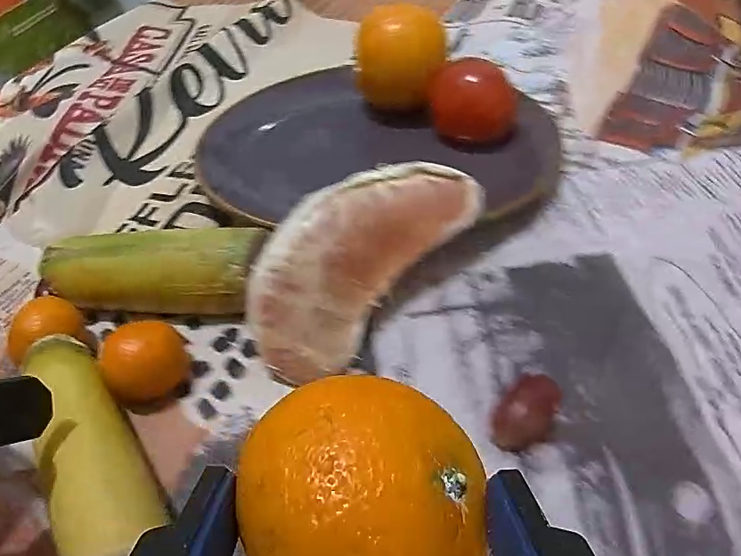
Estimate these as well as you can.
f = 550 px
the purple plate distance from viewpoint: 291 mm
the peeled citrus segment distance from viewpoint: 193 mm
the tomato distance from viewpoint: 262 mm
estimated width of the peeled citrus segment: 46 mm
